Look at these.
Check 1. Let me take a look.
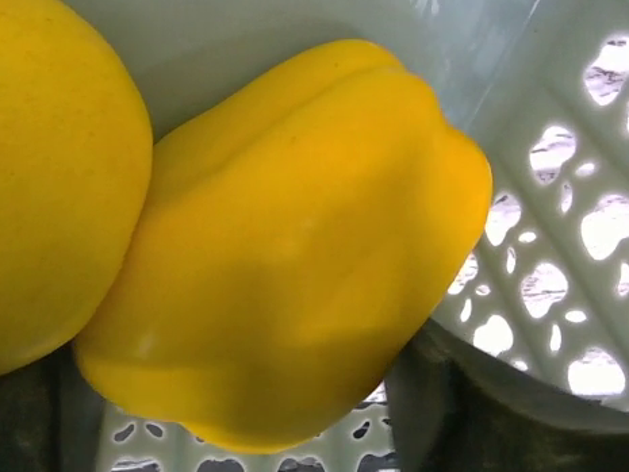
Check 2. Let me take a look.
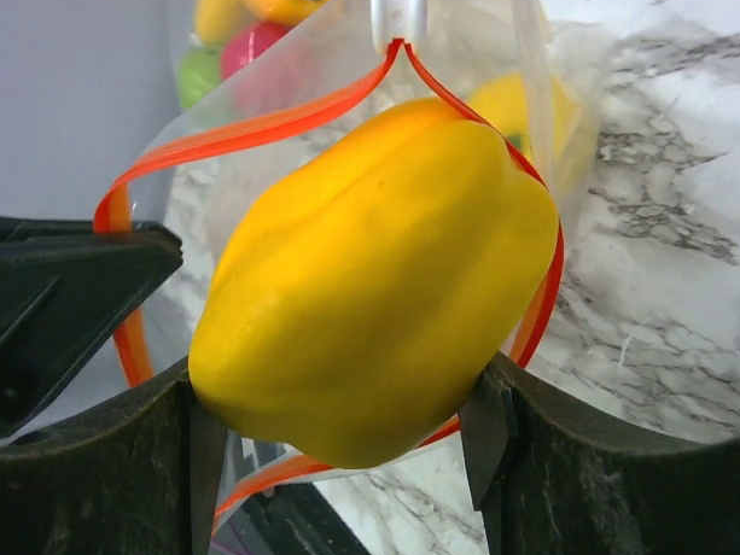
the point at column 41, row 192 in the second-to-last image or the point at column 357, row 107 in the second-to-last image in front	The point at column 41, row 192 in the second-to-last image
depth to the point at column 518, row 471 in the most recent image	88 millimetres
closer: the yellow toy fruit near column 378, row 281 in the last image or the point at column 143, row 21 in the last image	The yellow toy fruit near column 378, row 281 in the last image
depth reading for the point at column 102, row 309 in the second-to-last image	92 millimetres
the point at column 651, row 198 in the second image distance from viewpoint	271 millimetres
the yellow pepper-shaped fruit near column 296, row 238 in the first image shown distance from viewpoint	93 millimetres
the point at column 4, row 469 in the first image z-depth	78 millimetres
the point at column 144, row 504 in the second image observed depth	78 millimetres
